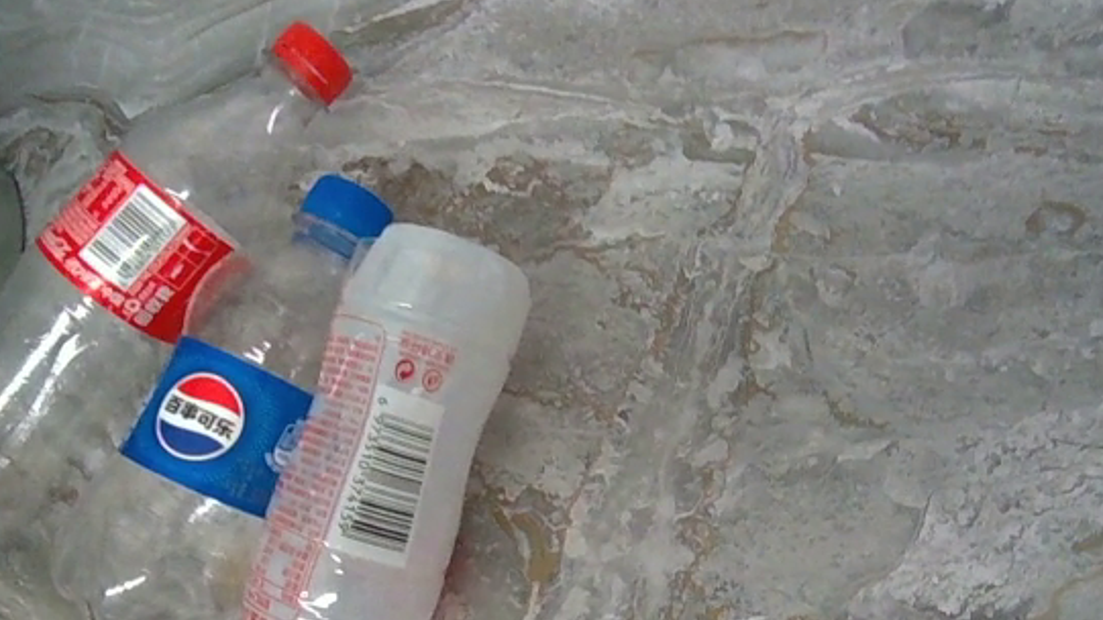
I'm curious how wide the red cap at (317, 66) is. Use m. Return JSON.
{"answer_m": 0.020}
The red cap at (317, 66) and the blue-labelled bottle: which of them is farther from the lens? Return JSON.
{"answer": "red cap"}
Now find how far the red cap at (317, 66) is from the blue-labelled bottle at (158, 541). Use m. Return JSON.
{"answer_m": 0.182}
